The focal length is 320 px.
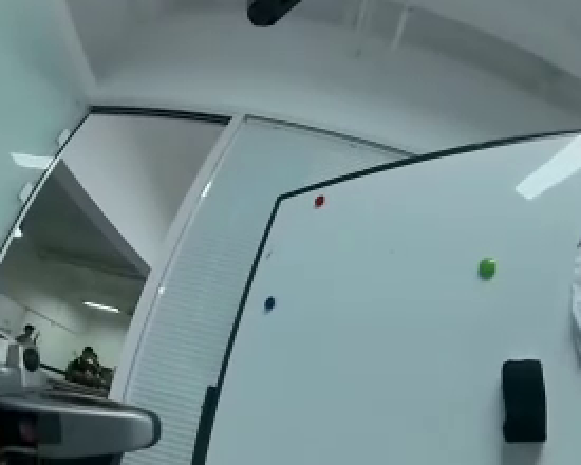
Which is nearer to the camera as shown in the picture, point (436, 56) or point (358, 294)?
point (358, 294)

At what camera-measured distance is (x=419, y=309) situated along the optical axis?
502 mm

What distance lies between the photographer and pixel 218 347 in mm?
1070

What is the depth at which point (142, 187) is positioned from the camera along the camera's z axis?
2.276 m

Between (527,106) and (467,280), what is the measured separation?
218.2cm

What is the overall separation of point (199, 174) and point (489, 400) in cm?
139.5

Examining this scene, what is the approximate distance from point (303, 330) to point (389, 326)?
20.2 cm

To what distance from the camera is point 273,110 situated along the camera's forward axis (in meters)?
1.667

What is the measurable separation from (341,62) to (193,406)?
6.327 ft

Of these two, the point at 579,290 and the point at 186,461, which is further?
the point at 186,461

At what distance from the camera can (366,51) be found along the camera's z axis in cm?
198.9

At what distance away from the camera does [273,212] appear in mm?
1010

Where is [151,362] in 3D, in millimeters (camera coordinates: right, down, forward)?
(-493, 405, 1054)

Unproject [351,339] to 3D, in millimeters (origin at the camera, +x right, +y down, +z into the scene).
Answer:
(106, 193, 559)

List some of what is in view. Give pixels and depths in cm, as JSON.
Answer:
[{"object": "eraser", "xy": [525, 398], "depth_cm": 27.7}]

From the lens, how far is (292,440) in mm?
517

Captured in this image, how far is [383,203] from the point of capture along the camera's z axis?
2.356 ft

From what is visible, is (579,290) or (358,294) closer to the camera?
(579,290)
